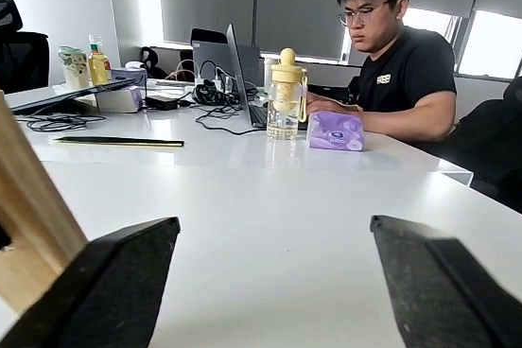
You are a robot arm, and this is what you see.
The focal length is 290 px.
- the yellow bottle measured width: 0.084 m
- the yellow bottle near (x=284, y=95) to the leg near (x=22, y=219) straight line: 0.592 m
